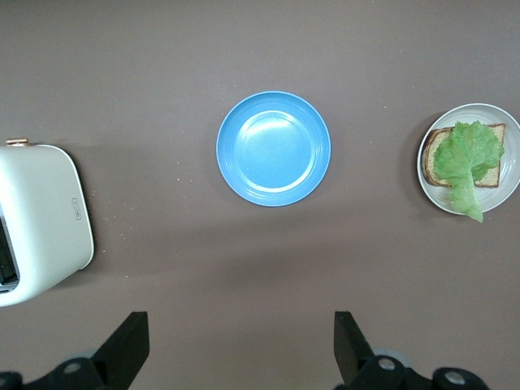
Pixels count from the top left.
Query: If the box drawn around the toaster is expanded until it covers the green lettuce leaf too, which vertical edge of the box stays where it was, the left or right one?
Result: Left.
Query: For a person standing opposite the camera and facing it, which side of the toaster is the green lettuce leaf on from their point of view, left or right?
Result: Left.
